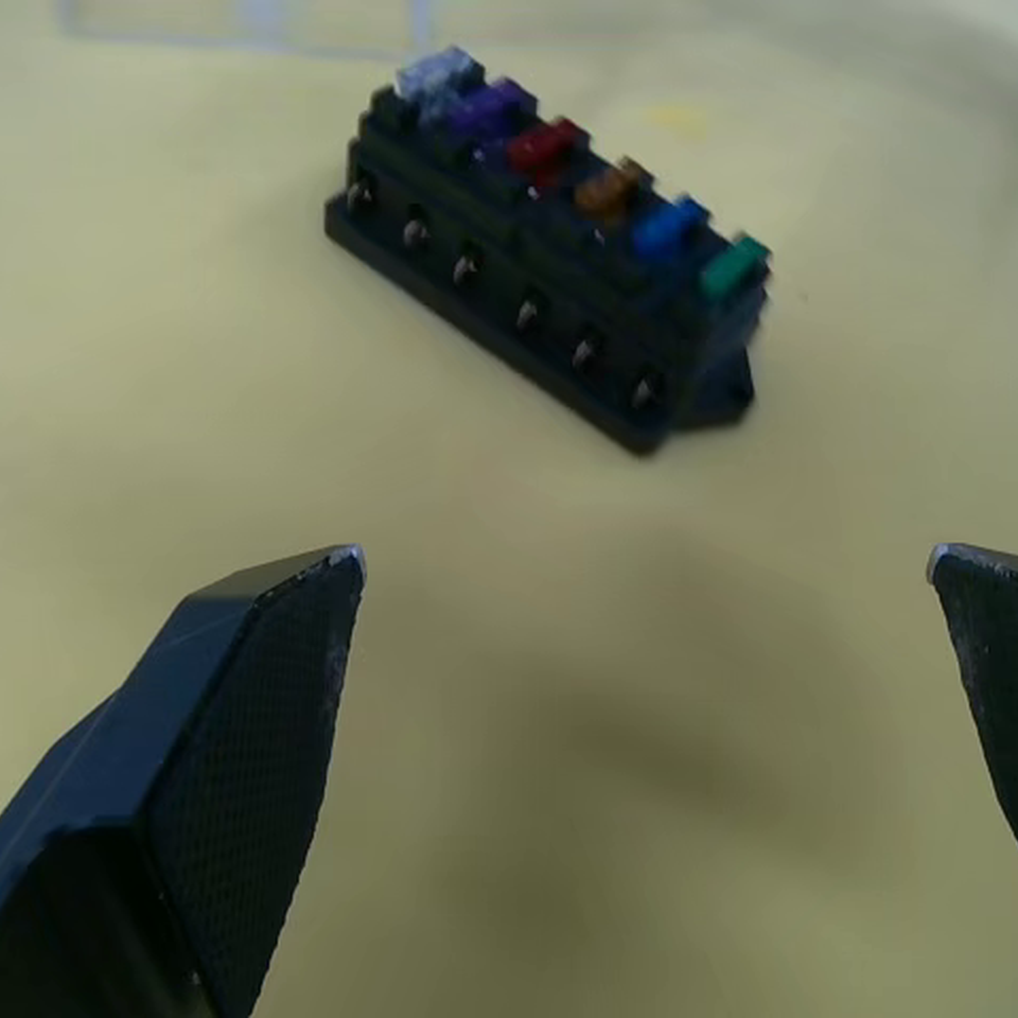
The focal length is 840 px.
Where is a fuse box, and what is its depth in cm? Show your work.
Position in the image: (539, 268)
Edge pixels: (358, 124), (751, 383)
Apparent size = √((751 - 358)² + (383 - 124)²) = 471 px
True size ≈ 10.8 cm
Distance = focal length · true size / apparent size = 840 · 10.8 / 471 = 19.3 cm
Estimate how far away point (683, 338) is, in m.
0.173
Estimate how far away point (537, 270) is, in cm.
18.2
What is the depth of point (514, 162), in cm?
18.1
